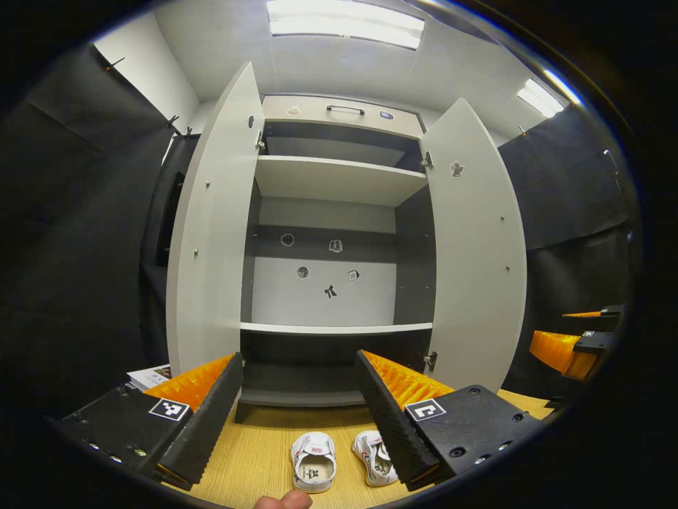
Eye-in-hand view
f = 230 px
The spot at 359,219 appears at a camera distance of 75.2 cm.
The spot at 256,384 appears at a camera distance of 43.9 cm.
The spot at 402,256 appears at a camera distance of 72.1 cm.
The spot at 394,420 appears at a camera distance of 7.1 cm.
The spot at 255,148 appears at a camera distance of 46.6 cm.
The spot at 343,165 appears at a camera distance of 53.3 cm.
